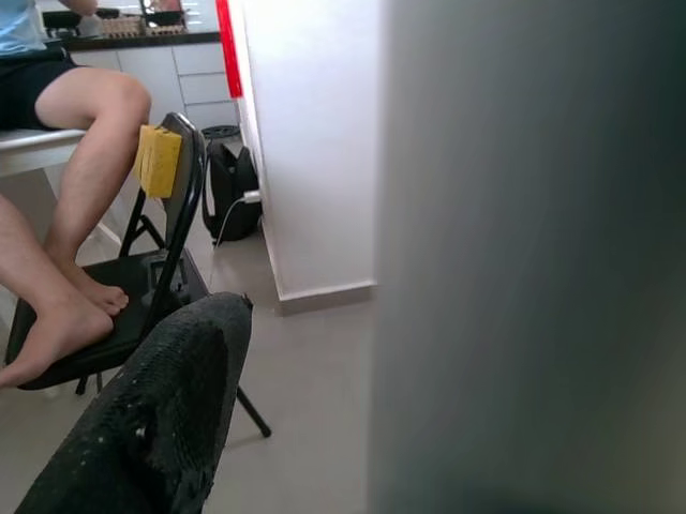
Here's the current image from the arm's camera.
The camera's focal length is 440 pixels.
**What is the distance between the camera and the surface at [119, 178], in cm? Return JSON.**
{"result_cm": 96.6}

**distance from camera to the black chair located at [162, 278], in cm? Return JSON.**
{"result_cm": 81.0}

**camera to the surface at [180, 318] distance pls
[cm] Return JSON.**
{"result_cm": 8.2}

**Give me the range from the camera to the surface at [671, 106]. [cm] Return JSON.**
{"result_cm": 12.6}

